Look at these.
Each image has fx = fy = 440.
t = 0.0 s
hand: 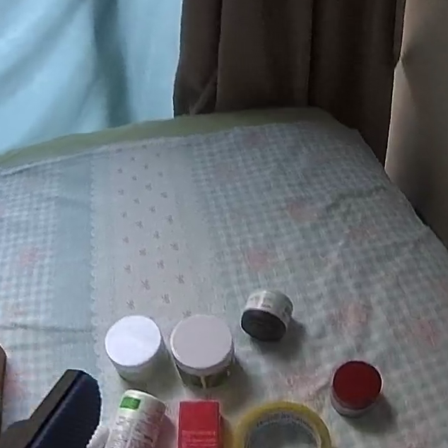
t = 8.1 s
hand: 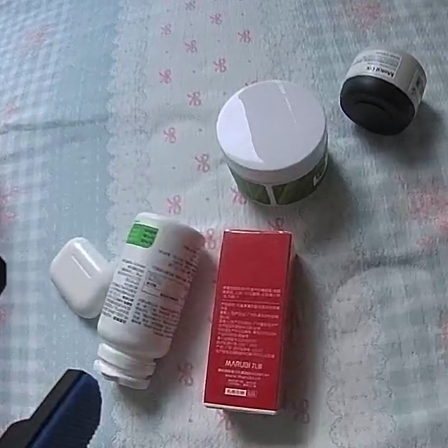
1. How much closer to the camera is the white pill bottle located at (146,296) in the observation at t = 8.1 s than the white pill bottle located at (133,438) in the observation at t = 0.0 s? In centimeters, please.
13.7 cm
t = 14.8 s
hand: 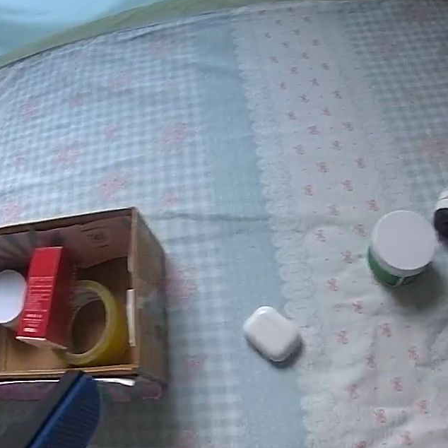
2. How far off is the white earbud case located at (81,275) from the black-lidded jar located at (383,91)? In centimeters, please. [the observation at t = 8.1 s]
23.8 cm
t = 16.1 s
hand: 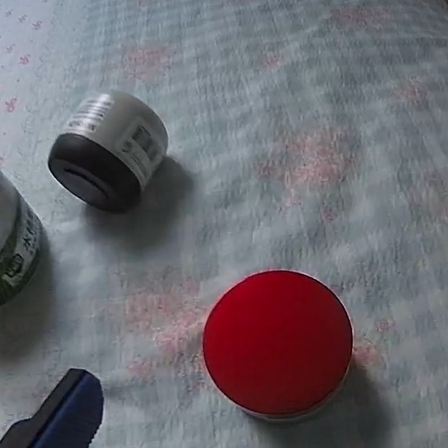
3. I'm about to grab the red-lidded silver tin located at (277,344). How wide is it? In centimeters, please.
5.2 cm
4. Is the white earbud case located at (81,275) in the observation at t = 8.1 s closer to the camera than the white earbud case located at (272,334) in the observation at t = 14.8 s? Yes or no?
yes
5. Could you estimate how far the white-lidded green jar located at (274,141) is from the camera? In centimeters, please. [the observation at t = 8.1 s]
25.0 cm
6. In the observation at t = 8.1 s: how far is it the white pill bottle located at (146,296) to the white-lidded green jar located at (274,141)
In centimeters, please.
11.7 cm
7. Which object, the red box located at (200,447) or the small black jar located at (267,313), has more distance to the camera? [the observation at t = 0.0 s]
the small black jar
